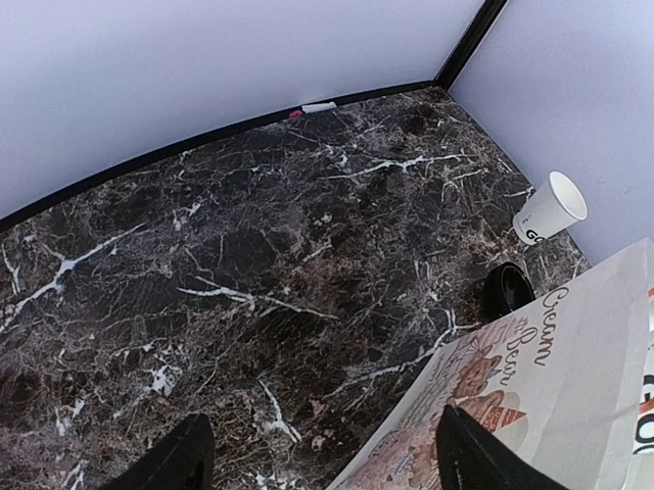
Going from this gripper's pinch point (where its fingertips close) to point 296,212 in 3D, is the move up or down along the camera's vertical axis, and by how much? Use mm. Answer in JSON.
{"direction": "up", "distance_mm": 94}

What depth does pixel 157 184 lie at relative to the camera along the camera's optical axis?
0.387m

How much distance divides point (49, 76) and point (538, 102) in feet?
2.644

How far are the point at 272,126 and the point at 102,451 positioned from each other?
0.452 m

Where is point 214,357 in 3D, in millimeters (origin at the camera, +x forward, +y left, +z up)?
(316, 100, -107)

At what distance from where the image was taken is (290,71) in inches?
18.26

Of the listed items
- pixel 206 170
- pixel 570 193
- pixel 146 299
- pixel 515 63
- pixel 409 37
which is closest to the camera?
pixel 146 299

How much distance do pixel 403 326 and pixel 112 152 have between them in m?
0.413

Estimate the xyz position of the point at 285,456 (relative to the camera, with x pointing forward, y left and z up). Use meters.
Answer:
(0.288, 0.031, -0.198)

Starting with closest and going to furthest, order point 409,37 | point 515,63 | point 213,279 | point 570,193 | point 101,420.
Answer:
point 101,420 → point 213,279 → point 570,193 → point 409,37 → point 515,63

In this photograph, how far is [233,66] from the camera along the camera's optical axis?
396 mm

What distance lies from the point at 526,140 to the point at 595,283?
0.606 m

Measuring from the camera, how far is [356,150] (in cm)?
50.0

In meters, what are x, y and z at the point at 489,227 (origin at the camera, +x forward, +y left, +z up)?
(0.509, -0.271, 0.030)

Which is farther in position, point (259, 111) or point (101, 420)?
point (259, 111)

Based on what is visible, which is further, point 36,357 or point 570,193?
point 570,193

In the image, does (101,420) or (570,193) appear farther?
(570,193)

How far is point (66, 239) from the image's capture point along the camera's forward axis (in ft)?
1.056

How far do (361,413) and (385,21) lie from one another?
55.3cm

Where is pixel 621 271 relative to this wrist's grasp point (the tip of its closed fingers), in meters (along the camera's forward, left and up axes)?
(0.065, -0.182, 0.039)

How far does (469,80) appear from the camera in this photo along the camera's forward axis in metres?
0.693

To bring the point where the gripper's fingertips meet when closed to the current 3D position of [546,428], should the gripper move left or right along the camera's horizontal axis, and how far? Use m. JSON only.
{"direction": "right", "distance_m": 0.109}

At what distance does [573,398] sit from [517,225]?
45.4 centimetres

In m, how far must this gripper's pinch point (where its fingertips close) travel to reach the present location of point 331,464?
0.256

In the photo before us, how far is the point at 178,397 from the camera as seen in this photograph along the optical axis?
288 millimetres

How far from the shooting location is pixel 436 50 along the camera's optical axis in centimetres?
62.6

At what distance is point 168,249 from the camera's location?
1.159 feet
